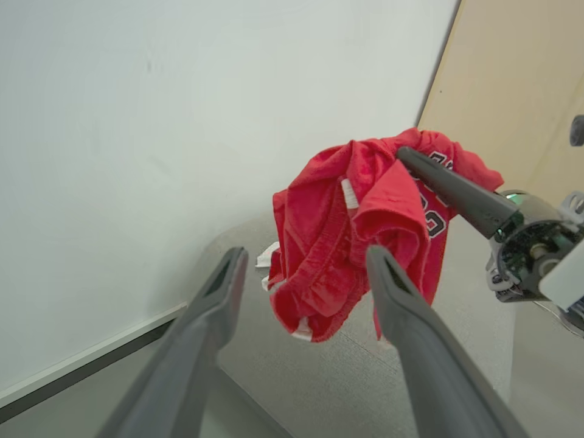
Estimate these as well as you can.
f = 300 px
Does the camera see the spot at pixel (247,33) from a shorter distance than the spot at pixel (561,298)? no
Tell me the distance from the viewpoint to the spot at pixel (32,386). about 49.7 cm
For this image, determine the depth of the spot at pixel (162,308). about 69.0 cm
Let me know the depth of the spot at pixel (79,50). about 39.5 cm
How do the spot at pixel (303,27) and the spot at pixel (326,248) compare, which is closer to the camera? the spot at pixel (326,248)
